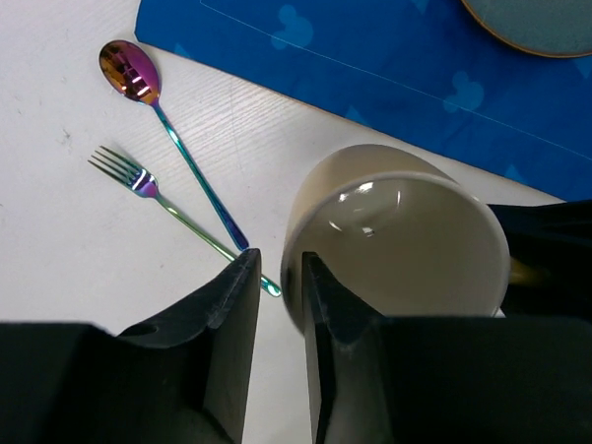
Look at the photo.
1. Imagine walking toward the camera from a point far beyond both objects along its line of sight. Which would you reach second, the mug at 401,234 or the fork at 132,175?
The mug
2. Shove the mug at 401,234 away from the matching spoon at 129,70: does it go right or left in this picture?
Right
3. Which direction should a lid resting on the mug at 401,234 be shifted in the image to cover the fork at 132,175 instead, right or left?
Left
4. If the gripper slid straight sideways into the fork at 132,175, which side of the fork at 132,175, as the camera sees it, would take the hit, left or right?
Right
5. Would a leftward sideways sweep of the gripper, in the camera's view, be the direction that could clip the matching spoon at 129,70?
Yes
